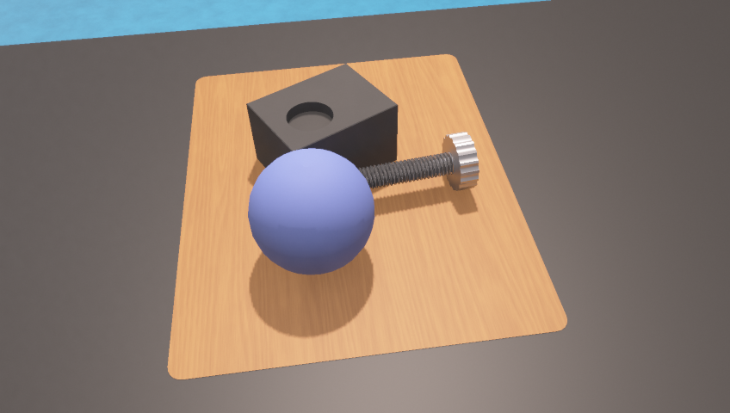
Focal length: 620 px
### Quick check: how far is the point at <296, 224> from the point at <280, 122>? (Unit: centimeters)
approximately 10.1 centimeters

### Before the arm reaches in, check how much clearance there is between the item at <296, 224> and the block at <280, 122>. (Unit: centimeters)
approximately 0.5 centimeters

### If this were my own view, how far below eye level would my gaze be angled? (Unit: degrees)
approximately 46 degrees

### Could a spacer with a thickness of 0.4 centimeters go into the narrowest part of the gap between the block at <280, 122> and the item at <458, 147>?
yep

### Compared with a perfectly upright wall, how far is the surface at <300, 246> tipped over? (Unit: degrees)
approximately 14 degrees

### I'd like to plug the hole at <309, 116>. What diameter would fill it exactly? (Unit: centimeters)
approximately 3.1 centimeters

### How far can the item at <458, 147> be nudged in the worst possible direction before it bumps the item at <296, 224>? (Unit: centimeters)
approximately 0.9 centimeters

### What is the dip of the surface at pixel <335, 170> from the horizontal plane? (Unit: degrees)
approximately 23 degrees

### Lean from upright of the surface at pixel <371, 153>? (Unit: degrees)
approximately 0 degrees

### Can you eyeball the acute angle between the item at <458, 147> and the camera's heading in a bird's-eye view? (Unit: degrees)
approximately 78 degrees

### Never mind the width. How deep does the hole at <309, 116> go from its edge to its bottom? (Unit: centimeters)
approximately 0.8 centimeters

